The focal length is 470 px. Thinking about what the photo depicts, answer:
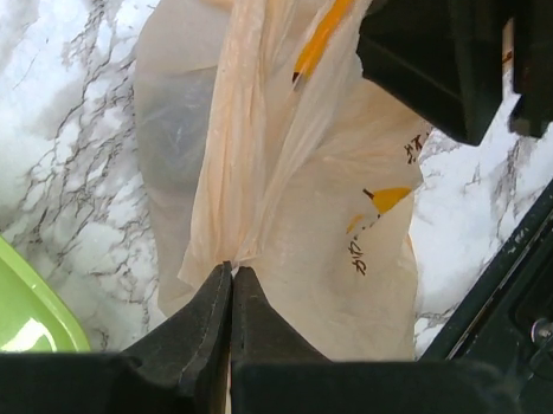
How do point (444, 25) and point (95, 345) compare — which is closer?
point (444, 25)

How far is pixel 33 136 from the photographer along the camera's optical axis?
342mm

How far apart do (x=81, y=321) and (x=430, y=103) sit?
284 mm

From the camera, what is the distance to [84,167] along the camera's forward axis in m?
0.349

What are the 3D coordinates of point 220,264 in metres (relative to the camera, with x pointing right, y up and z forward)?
(-0.017, -0.018, 0.144)

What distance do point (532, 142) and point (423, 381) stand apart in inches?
19.33

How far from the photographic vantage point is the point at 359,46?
171 mm

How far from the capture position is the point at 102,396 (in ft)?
0.105

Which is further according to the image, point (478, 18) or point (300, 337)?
point (478, 18)

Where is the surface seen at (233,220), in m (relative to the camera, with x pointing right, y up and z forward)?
(-0.013, -0.004, 0.145)

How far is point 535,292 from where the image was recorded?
16.81 inches

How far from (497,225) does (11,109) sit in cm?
42.4

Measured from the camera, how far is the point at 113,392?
0.034 metres

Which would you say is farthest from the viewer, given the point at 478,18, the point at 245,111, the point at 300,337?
the point at 245,111

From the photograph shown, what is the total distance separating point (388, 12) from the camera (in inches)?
5.94

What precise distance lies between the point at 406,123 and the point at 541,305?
0.308 meters

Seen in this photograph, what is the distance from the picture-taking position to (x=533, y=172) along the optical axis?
0.452 metres

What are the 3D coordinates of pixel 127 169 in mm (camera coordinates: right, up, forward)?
(-116, 29, 356)

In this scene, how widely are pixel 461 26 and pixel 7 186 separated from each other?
12.88 inches

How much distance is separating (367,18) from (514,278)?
0.356 metres

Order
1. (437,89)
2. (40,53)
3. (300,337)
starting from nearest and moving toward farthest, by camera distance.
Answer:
(300,337) < (437,89) < (40,53)

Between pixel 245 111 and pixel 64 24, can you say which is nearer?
pixel 245 111

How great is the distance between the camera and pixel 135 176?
357 mm
